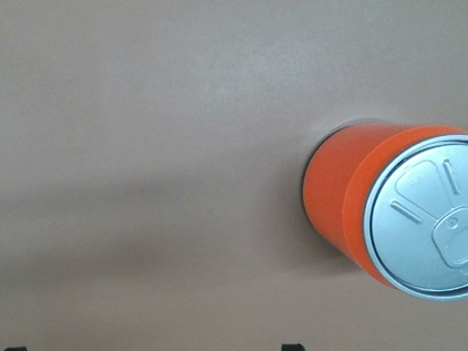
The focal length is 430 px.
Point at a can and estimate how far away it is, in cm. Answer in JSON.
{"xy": [426, 205], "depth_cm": 40.9}
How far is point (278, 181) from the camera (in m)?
0.61
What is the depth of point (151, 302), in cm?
64.6
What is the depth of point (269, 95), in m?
0.58
